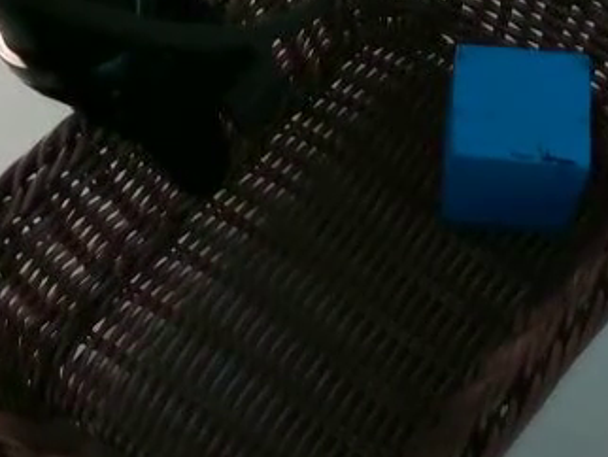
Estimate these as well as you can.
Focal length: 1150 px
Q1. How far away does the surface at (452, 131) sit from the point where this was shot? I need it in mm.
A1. 412 millimeters

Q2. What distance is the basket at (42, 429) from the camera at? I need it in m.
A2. 0.400 meters

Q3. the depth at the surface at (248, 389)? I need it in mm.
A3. 426 millimeters

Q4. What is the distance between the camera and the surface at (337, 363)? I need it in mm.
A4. 430 millimeters

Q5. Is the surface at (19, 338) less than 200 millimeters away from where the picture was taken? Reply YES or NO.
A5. NO

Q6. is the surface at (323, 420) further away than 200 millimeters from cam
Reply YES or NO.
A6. YES

